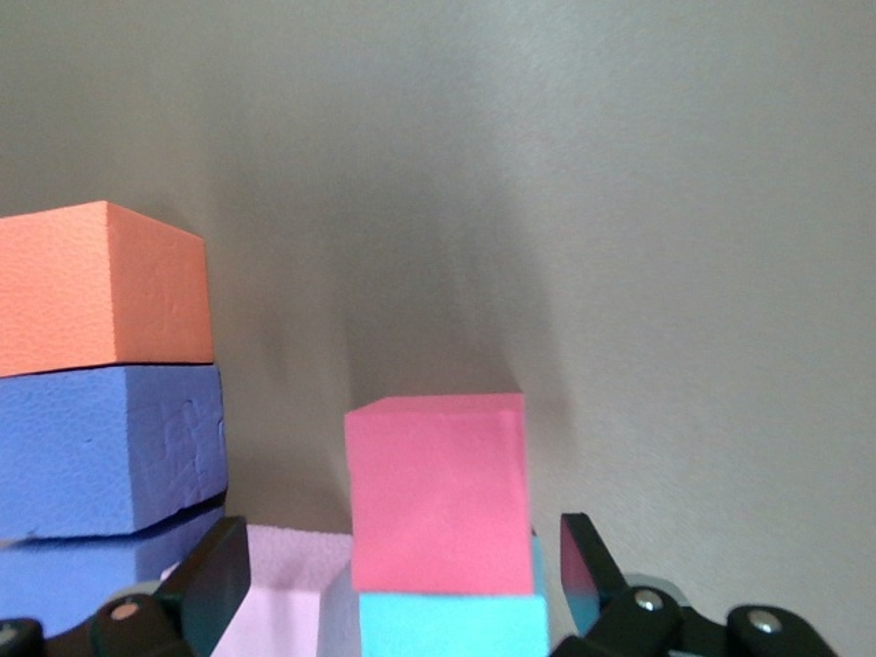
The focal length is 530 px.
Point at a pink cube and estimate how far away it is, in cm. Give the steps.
Location: (435, 464)
Edge pixels: (351, 501), (528, 492)
Span in pixels = √((528 − 351)² + (501 − 492)²) = 177 px
True span ≈ 5.5 cm
Depth = focal length × true span ÷ span in pixels = 530 × 5.5 ÷ 177 = 16.5 cm
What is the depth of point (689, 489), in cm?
21.5
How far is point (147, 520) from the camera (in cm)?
18.8
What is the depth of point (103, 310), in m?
0.185
